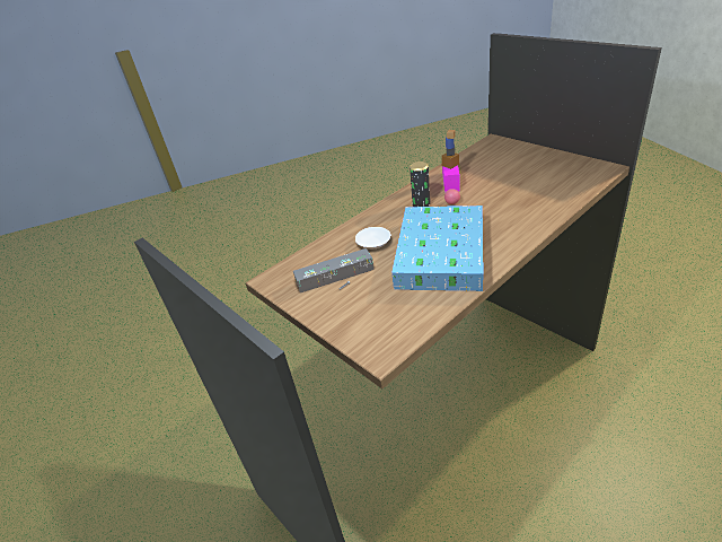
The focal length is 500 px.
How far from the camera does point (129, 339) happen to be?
2.44 m

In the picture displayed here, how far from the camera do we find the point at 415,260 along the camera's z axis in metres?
1.21

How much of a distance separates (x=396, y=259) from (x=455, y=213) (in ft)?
0.80

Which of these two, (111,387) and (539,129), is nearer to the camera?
(539,129)

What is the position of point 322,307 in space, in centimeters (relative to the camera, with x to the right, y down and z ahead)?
(-9.3, 8.7, 119.9)

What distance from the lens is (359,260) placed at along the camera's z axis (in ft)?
4.14

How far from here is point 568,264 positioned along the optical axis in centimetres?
188.8

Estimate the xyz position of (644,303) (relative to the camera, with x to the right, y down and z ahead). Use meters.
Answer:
(1.235, 0.140, 2.187)

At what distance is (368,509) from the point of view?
5.329ft

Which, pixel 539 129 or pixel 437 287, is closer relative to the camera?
pixel 437 287

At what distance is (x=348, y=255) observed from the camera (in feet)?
4.21

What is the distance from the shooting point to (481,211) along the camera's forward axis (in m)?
1.34

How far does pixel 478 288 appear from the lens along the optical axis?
1.17 m

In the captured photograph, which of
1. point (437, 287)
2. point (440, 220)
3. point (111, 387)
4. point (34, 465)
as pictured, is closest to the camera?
point (437, 287)

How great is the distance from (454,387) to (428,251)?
0.91 meters

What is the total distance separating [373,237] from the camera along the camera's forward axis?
1.40 metres

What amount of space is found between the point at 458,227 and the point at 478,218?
66 mm

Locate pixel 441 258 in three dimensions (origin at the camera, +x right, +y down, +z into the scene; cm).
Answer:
(19.3, -3.1, 120.4)

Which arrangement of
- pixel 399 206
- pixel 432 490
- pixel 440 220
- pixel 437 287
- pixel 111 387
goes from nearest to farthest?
pixel 437 287
pixel 440 220
pixel 399 206
pixel 432 490
pixel 111 387

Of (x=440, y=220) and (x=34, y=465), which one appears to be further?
(x=34, y=465)

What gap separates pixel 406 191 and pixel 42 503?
1.69 m

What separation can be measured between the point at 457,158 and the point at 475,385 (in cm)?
90.6

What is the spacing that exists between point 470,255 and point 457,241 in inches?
2.75
